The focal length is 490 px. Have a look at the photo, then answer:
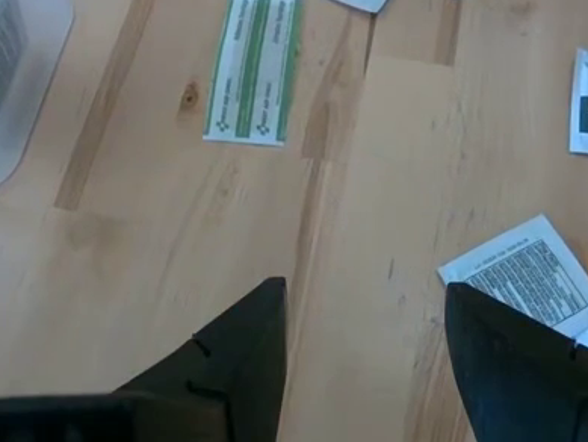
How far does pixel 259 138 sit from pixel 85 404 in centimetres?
20.8

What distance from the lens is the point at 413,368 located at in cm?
20.2

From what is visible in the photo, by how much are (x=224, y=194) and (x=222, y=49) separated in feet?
0.26

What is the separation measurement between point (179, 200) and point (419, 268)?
11.4 cm

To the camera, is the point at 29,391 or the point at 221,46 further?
the point at 221,46

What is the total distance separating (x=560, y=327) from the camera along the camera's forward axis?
0.20m

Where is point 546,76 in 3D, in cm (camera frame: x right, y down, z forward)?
(12.8, -7.3, 23.7)

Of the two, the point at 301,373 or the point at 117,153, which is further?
the point at 117,153

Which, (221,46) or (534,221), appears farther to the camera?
(221,46)

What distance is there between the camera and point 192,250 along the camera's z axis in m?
0.22

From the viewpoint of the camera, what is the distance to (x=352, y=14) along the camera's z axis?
0.837ft

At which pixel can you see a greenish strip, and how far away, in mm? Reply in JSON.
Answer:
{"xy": [254, 46], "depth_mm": 253}

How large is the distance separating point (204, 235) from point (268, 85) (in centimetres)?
8.2

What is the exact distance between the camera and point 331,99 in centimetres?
24.2

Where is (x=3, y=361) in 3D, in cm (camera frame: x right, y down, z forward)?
(-12.3, 5.9, 21.6)

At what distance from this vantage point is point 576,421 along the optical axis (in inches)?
2.30

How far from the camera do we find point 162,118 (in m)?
0.24

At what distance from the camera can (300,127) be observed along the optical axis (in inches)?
9.38
